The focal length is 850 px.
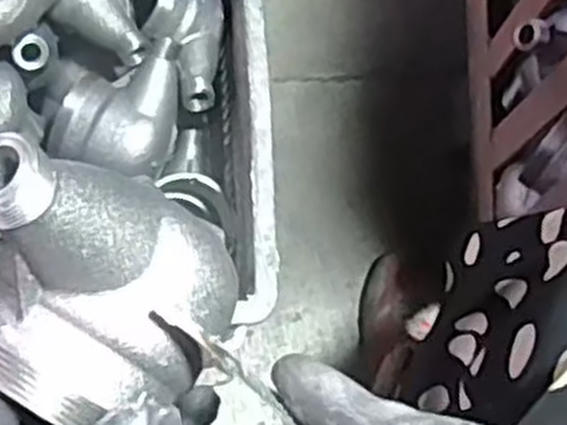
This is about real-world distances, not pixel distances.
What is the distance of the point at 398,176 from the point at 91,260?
2.393ft

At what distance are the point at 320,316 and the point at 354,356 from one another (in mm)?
52

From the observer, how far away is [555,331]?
44.7cm

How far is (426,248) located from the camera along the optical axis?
0.904 metres

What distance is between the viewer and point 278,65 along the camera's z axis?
102.1cm

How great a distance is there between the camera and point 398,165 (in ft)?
3.185

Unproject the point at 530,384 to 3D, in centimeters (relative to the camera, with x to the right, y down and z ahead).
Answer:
(12.4, 8.6, 45.2)

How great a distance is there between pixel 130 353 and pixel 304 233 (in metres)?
0.668

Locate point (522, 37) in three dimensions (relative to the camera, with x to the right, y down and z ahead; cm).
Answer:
(19.5, -14.4, 70.2)

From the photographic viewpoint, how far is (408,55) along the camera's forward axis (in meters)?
1.047

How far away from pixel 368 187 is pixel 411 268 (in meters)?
0.118

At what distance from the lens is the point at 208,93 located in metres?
0.707

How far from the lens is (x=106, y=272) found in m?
0.267

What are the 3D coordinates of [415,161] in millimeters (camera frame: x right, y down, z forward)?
(148, -59, 973)

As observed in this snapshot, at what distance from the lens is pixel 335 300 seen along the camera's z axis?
918 millimetres

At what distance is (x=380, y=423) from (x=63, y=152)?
490 mm

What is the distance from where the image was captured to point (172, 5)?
0.706 meters
